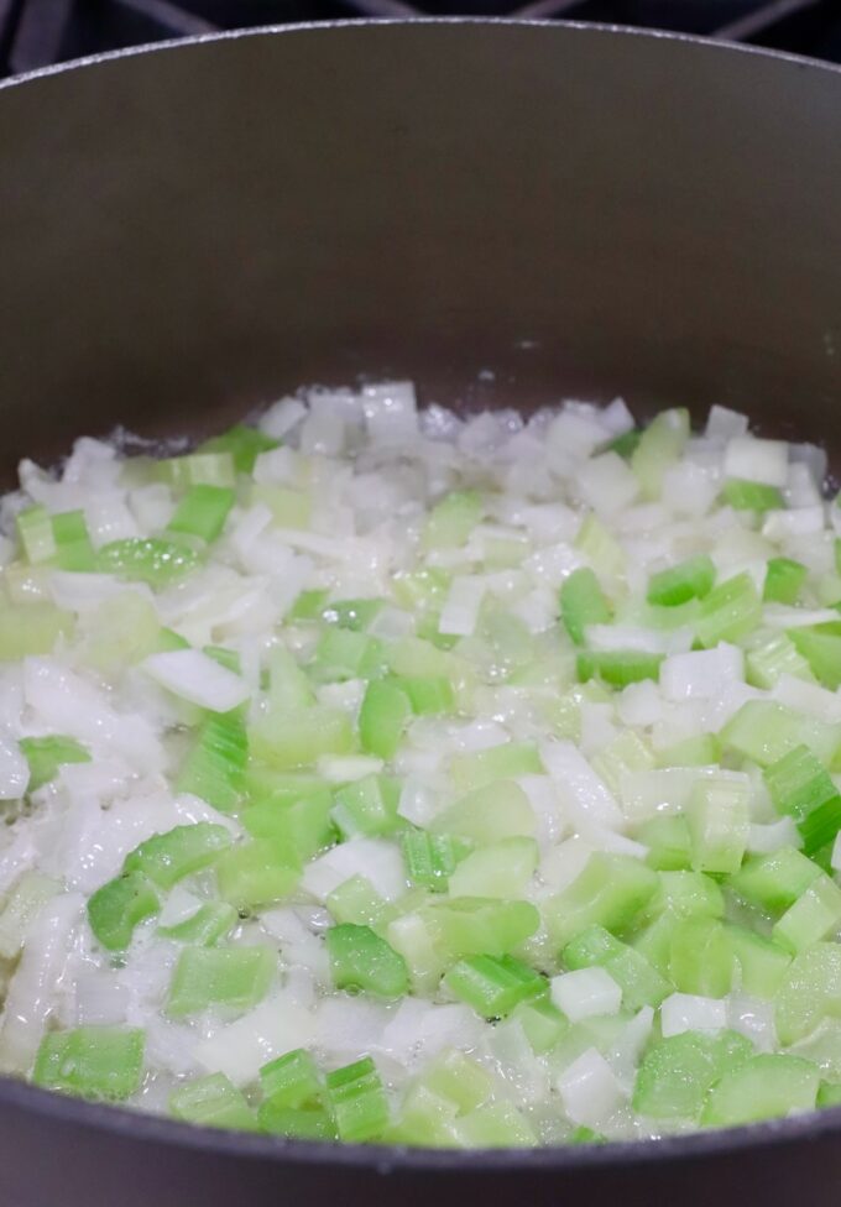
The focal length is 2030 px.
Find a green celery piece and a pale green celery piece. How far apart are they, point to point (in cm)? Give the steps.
Green celery piece: pixel (685, 1072), depth: about 27.0 cm
Pale green celery piece: pixel (762, 1091), depth: about 26.4 cm
Offset across the image: about 0.9 cm
Depth offset = 27.0 - 26.4 = 0.6 cm
Distance = sqrt(offset across the image^2 + depth offset^2) = sqrt(0.9^2 + 0.6^2) = 1.1 cm
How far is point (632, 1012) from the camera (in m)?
0.284
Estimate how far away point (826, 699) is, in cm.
32.5
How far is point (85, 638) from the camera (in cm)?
33.5
